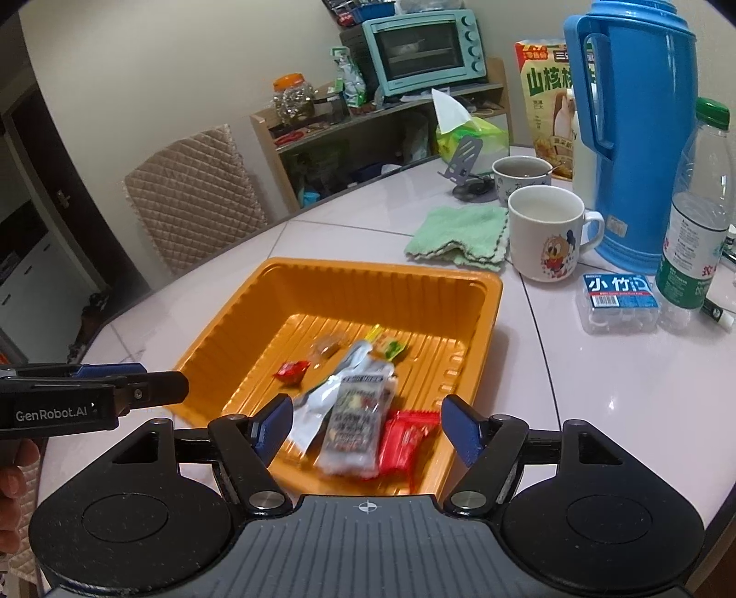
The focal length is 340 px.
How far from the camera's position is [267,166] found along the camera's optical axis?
126.8cm

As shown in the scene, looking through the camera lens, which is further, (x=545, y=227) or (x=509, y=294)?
(x=509, y=294)

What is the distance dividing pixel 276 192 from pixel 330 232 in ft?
3.152

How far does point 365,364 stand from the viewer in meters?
0.295

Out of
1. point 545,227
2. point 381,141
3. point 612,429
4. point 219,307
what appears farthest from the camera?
point 381,141

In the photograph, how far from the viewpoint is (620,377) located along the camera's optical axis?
0.242 meters

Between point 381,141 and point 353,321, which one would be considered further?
point 381,141

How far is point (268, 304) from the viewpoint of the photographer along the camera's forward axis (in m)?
0.389

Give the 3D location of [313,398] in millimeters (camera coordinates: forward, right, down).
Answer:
(290, -47, 69)

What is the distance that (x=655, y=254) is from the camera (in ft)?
0.932

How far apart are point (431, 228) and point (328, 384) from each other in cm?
25.1

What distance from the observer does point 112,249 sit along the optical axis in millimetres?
2375

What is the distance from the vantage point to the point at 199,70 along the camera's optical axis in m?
0.923

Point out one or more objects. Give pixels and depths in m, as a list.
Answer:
- red candy [291,370]: 0.326 m
- white pouch [322,396]: 0.288 m
- red packet [405,437]: 0.235 m
- orange plastic tray [331,276]: 0.353 m
- yellow-green candy [389,345]: 0.324 m
- grey packet [354,423]: 0.240 m

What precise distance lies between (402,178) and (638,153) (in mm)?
456

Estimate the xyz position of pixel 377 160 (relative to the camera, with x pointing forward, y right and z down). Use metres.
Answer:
(1.366, 0.041, -0.676)

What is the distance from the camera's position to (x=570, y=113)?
1.293ft

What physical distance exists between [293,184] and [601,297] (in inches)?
42.08
